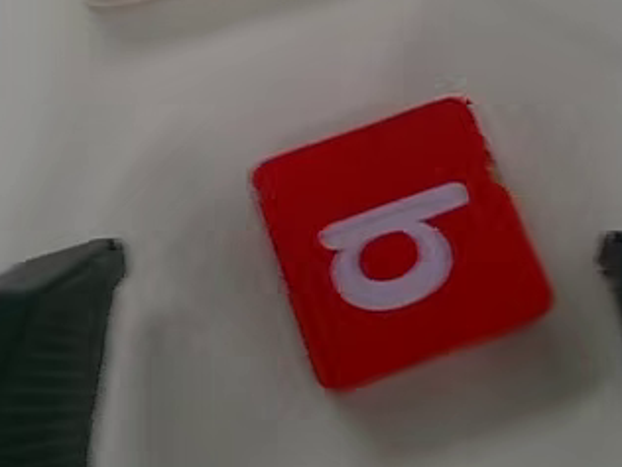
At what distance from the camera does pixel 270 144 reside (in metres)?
0.123

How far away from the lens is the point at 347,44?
0.408ft

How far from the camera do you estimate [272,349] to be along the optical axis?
11.5 cm

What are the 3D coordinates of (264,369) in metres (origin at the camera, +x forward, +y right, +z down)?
(0.114, -0.007, 0.020)

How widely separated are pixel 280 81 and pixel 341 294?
4.0 cm

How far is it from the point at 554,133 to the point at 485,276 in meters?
0.030

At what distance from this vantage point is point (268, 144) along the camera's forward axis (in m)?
0.123

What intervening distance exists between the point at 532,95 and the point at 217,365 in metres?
0.063

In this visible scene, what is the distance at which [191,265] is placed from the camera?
0.390ft

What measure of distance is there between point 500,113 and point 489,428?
0.047 m

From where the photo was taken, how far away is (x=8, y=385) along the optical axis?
0.067m

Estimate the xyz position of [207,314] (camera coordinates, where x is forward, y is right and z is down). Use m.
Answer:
(0.117, -0.015, 0.012)

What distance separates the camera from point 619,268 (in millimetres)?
95

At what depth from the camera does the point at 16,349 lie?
0.227 feet

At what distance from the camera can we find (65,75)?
12.9 centimetres

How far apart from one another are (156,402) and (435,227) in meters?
0.047

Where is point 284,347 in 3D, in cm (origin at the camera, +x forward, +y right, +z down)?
(11.5, -0.4, 1.7)
